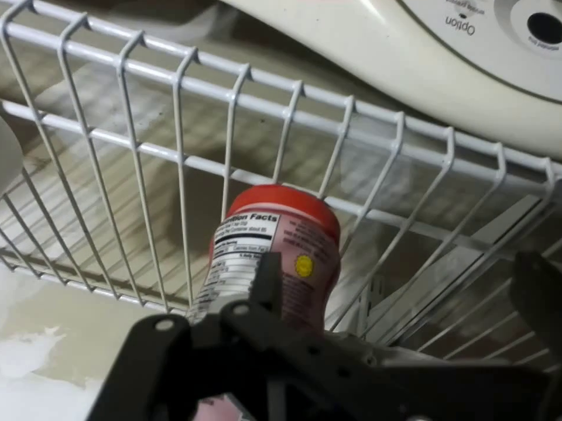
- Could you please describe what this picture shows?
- A dark gripper is in front of a container with a red top and a nutrition label, beside a white wire rack and a pale appliance with a control panel.
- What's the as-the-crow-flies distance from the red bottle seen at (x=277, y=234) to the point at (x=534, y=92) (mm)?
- 260 mm
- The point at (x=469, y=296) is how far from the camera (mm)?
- 285 mm
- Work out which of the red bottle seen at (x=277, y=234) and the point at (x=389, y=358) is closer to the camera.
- The red bottle seen at (x=277, y=234)
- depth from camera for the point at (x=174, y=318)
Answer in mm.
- 111 mm
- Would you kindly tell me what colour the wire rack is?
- The wire rack is white.
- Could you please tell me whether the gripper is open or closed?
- It's hard to be certain from this view, as the dark gripper parts are only partly visible.
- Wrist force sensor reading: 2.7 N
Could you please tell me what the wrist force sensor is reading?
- The wrist force sensor is reading 2.7 N.
